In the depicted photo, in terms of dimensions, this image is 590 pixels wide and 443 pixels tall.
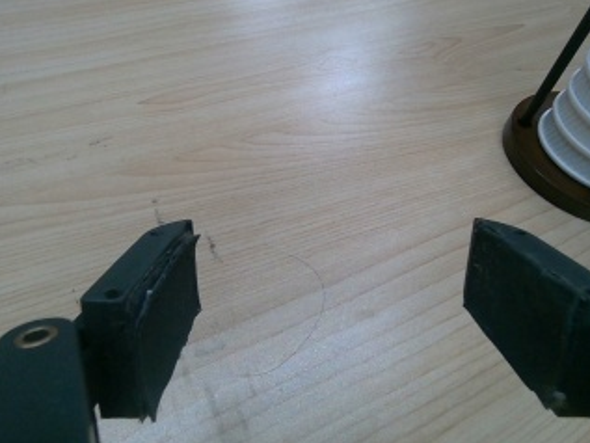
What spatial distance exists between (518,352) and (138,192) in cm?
18.8

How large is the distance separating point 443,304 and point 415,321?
17 millimetres

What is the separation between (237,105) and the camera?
0.259m

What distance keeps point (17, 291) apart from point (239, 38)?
228 millimetres

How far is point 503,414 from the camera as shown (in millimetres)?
162

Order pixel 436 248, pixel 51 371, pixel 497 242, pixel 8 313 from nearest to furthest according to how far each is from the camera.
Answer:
pixel 51 371 < pixel 497 242 < pixel 8 313 < pixel 436 248

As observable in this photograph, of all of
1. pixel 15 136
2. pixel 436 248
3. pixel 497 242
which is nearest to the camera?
pixel 497 242

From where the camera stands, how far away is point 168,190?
0.703 ft

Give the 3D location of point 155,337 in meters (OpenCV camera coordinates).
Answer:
(-0.026, 0.021, 0.074)

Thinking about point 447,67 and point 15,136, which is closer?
point 15,136

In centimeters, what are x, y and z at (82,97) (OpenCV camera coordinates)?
(-13.4, -7.8, 25.3)

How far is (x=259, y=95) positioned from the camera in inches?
10.48

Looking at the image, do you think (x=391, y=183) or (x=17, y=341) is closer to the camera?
(x=17, y=341)

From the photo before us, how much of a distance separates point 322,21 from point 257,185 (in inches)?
7.22

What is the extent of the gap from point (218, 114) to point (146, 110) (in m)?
0.045

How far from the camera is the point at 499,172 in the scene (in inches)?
9.54

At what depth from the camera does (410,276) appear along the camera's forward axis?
196 millimetres

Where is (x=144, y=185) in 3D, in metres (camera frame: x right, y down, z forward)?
(-0.081, -0.019, 0.215)

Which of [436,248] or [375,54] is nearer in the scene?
[436,248]

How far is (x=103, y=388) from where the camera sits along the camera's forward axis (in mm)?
68

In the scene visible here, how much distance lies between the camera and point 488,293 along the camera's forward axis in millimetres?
91

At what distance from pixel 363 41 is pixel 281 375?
0.258 metres

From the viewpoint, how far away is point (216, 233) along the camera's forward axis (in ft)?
0.660
